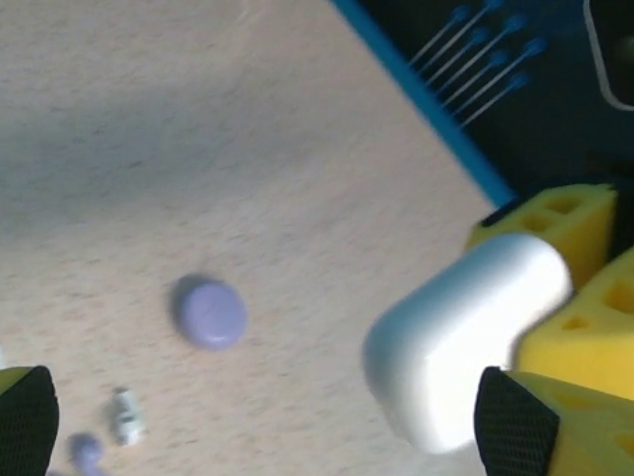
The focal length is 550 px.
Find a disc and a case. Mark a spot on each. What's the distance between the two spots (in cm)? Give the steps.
Disc: at (212, 313), depth ≈ 37.4 cm
Case: at (466, 339), depth ≈ 12.7 cm
Difference across the image ≈ 9.2 cm
Depth difference = 37.4 − 12.7 = 24.7 cm
Total distance = √(difference across the image² + depth difference²) = √(9.2² + 24.7²) = 26.4 cm
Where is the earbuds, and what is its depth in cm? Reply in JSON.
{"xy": [91, 465], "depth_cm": 30.4}
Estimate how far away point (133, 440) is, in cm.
31.8
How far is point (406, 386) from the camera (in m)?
0.128
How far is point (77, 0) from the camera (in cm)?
49.7
